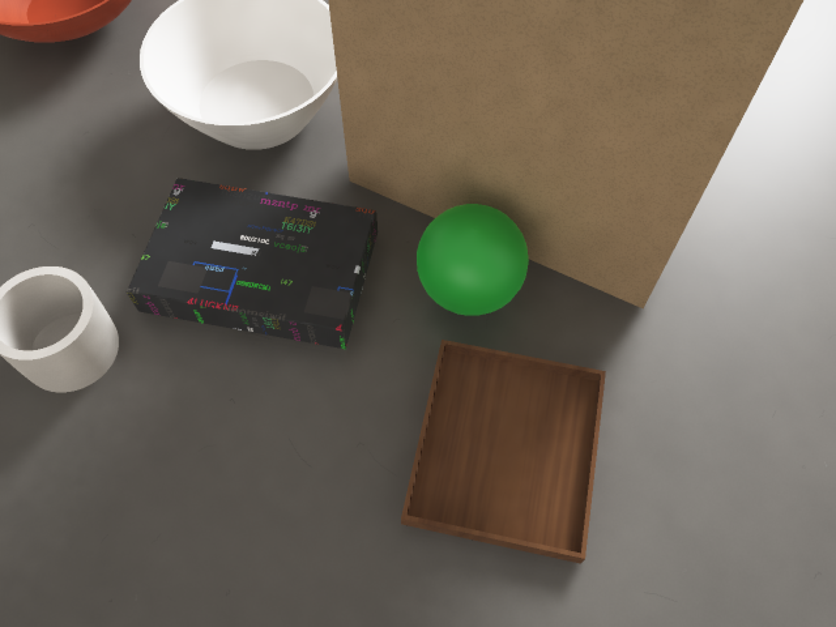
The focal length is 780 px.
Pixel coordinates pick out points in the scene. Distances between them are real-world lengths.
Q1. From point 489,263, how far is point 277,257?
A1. 4 inches

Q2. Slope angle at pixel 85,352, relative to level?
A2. 89 degrees

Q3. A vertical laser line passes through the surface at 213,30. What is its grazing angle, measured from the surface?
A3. 28 degrees

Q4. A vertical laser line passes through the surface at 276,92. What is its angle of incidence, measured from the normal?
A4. 0 degrees

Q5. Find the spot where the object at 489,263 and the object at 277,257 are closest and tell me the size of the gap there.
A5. 1 inch

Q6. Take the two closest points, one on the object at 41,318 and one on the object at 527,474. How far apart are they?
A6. 6 inches

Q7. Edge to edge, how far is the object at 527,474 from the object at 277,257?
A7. 2 inches

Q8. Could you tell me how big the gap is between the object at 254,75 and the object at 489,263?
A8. 4 inches

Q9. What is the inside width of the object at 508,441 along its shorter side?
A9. 3 inches

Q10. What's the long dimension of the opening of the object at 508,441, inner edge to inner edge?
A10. 3 inches

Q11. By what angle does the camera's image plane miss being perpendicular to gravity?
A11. 29 degrees

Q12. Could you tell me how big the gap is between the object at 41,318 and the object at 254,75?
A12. 4 inches

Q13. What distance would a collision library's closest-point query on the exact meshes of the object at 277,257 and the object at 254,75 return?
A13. 1 inch

